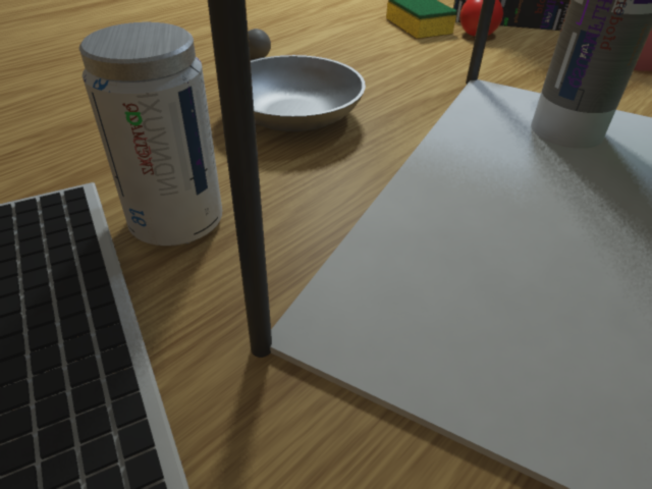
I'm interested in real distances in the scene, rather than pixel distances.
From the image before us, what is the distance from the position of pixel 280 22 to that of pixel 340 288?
0.609 m

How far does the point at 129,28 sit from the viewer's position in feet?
1.148

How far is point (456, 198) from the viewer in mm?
458

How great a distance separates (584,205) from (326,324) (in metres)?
0.272

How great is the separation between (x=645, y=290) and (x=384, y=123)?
1.029 ft

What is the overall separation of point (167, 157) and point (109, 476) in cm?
20.3

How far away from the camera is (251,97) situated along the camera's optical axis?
216mm

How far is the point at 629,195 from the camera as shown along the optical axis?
18.40 inches

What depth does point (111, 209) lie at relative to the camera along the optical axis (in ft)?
1.461

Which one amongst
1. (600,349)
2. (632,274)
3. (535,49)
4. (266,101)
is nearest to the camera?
(600,349)

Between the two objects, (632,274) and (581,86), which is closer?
(632,274)

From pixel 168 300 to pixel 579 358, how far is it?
283 mm

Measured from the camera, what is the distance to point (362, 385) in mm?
309

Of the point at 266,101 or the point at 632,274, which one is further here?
the point at 266,101

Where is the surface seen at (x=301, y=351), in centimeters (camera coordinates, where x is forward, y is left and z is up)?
(32.7, 1.6, -6.9)

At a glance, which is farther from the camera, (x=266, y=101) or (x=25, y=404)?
(x=266, y=101)

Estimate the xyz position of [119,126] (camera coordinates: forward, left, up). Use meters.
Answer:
(0.335, 0.137, 0.078)

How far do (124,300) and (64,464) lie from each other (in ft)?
0.379

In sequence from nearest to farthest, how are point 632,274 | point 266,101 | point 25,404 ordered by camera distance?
point 25,404
point 632,274
point 266,101

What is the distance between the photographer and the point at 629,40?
17.96 inches

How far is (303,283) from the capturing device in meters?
0.382

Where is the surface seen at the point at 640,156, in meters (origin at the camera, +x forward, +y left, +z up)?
(0.520, -0.323, 0.091)

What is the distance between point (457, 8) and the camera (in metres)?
0.833
